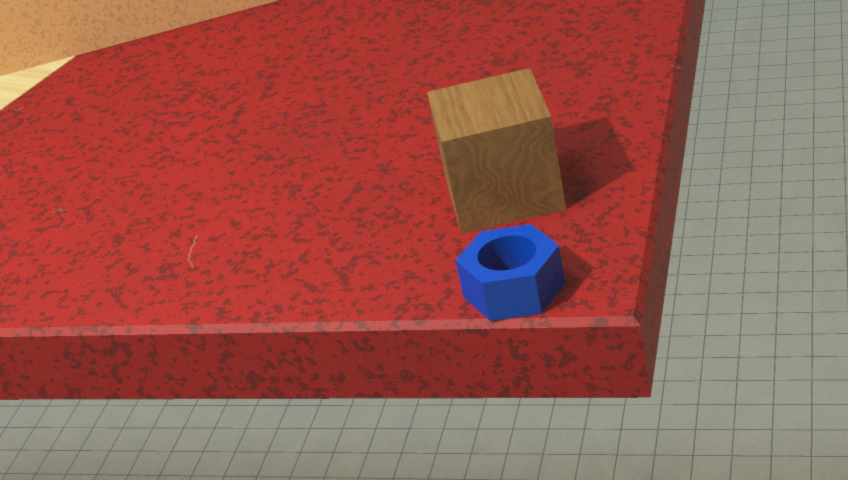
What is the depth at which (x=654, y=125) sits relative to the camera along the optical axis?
0.48 meters

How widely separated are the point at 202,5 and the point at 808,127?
1430mm

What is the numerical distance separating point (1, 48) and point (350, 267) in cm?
24.1

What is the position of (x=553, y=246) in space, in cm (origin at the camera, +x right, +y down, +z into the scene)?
(3.6, 0.2, 41.3)

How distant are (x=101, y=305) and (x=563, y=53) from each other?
0.19m

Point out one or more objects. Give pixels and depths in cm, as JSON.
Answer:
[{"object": "block", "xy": [497, 150], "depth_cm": 43.8}]

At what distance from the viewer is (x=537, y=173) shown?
1.456 feet

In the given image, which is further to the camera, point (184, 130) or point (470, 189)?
point (184, 130)

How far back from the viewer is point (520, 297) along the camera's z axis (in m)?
0.41

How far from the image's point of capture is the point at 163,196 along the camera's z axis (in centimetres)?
50.7

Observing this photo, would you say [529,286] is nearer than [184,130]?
Yes

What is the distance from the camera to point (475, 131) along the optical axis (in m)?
0.43

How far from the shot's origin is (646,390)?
41.4 cm

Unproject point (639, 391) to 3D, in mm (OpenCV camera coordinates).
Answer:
(61, 43, 414)

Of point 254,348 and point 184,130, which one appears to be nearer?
point 254,348

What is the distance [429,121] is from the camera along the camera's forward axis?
51.5cm

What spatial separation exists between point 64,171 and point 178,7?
11.4 cm

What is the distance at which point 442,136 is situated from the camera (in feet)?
1.43
